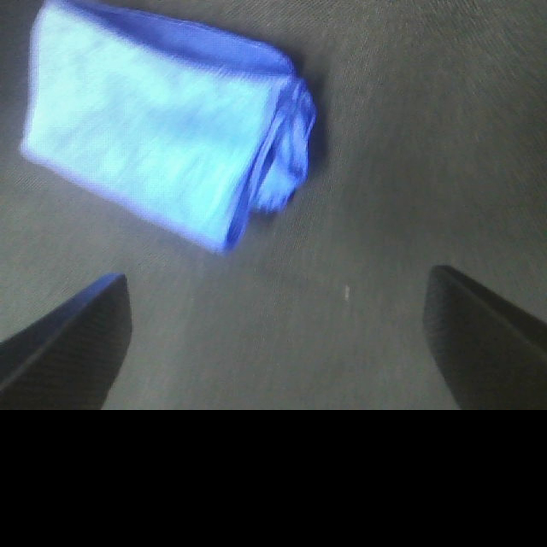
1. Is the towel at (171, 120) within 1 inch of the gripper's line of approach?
no
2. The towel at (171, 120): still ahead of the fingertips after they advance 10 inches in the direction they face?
no
